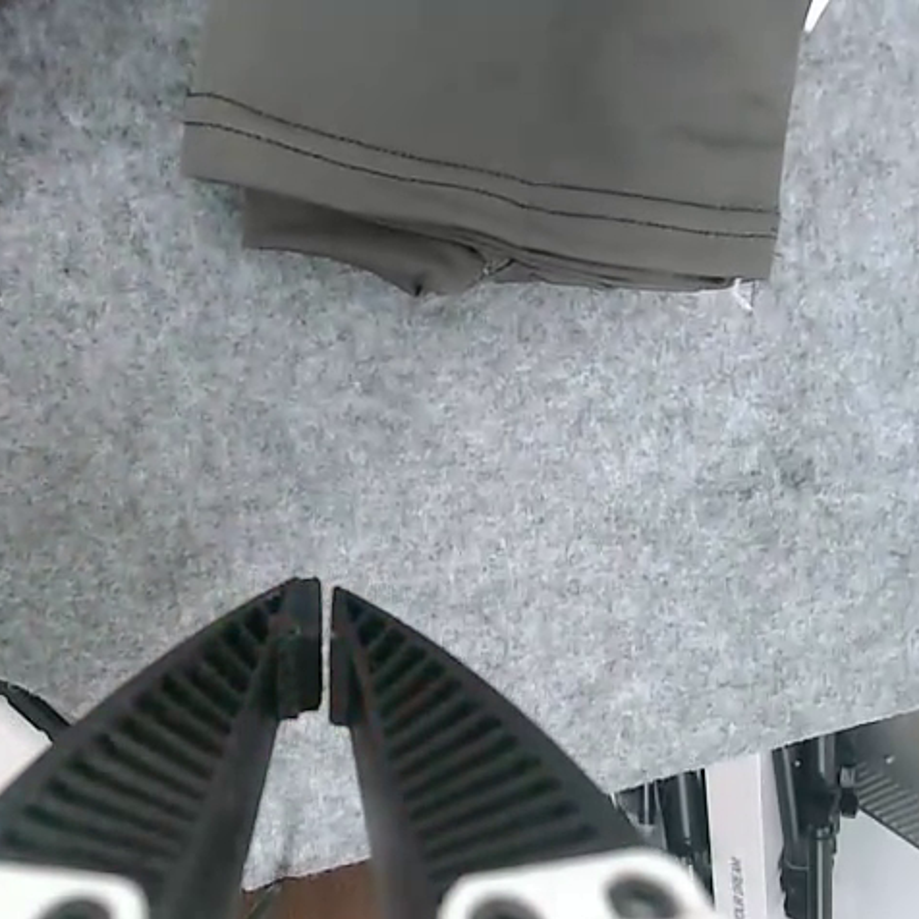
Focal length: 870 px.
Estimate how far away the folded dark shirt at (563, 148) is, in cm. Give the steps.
Physical size ≈ 15.4 cm
Edge pixels: (182, 148), (784, 148)
Apparent size = 784 − 182 = 602 px
Distance = focal length × physical size / apparent size = 870 × 15.4 / 602 = 22.3 cm
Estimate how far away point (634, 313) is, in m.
0.27
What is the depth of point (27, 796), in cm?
8.5
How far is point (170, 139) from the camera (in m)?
0.23
